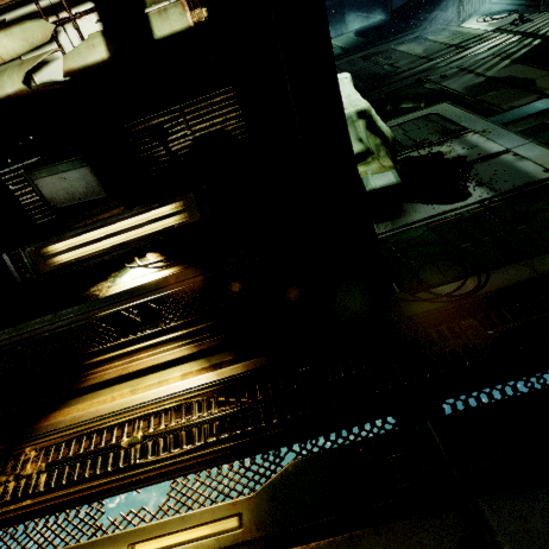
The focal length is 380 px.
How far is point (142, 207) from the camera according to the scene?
3485mm

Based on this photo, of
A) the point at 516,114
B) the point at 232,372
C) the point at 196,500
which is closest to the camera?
the point at 196,500

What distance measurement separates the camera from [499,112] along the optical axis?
6218 millimetres

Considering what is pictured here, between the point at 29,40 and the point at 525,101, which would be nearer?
the point at 29,40

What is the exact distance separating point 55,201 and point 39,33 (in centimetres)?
152

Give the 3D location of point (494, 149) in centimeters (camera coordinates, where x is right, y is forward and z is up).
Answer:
(230, 415, 130)

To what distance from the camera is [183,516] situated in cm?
202

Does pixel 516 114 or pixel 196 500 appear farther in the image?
pixel 516 114

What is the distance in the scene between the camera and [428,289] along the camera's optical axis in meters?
2.90

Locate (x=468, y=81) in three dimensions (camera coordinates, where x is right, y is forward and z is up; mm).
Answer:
(3657, 7528, 3636)

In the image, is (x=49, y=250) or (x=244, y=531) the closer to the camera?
(x=244, y=531)

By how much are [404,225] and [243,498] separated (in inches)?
104

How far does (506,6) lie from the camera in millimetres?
10871

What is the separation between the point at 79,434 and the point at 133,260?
1.54 meters

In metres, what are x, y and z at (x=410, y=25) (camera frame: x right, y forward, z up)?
(4.18, 12.33, 7.69)

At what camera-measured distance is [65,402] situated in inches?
116

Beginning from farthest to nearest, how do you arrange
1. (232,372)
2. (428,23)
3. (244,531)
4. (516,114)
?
(428,23), (516,114), (232,372), (244,531)

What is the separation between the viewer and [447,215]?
11.5 ft

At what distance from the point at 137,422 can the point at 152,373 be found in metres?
0.43

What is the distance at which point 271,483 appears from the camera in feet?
6.70

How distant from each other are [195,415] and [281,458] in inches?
26.0

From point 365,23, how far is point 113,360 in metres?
16.5

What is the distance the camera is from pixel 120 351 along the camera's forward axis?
10.2 feet
